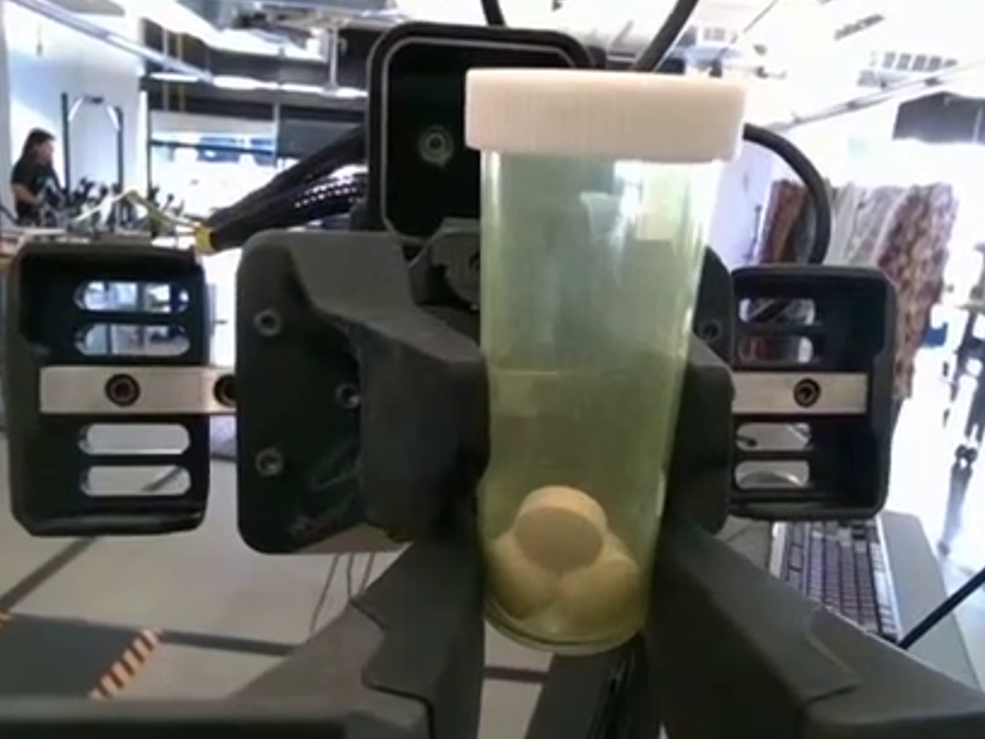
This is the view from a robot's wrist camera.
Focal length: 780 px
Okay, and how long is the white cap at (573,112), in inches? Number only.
1.1
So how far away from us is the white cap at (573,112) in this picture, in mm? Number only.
73
